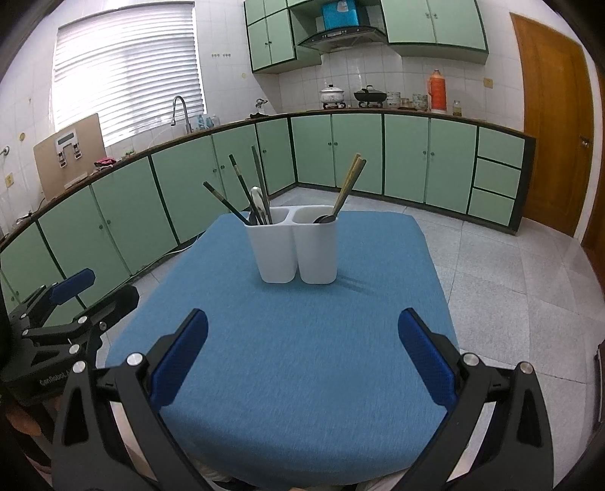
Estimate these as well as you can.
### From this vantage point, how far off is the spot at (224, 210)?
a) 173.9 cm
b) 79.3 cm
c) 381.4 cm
a

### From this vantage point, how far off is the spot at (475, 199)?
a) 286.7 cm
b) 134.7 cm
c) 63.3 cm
b

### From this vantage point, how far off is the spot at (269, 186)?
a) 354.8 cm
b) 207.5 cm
b

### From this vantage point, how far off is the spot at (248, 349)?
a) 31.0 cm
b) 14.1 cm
a

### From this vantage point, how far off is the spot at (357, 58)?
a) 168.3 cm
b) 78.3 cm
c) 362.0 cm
a

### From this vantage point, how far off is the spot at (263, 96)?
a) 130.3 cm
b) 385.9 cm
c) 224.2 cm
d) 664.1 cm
c

